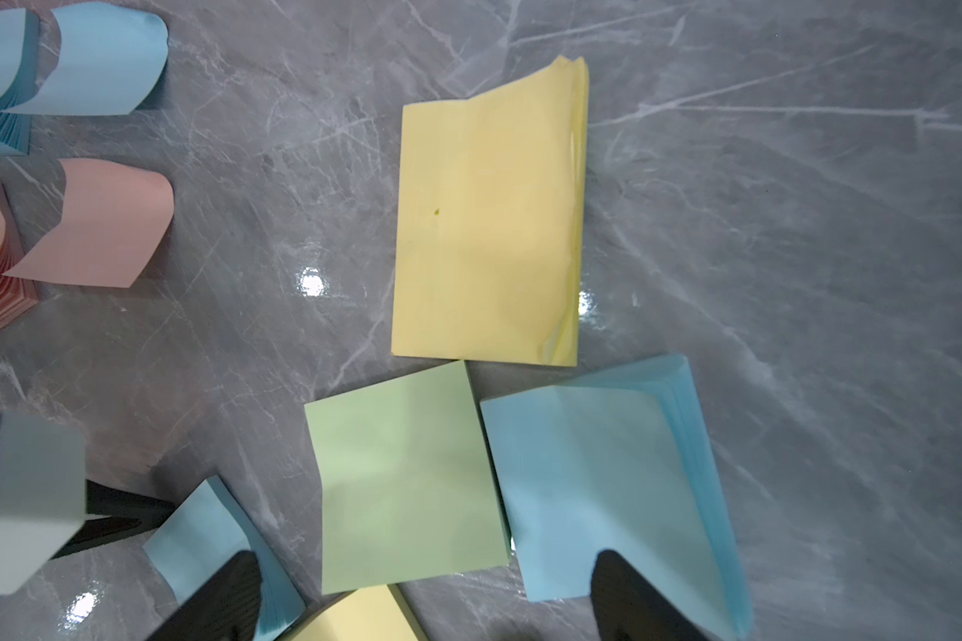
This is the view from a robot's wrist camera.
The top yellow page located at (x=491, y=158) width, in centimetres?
~7.6 cm
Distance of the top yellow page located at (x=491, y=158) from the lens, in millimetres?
~158 mm
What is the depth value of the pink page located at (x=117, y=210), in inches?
~8.5 in
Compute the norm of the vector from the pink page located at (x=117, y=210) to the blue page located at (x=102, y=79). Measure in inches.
~2.7 in
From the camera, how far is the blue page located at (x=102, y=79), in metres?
~0.218 m
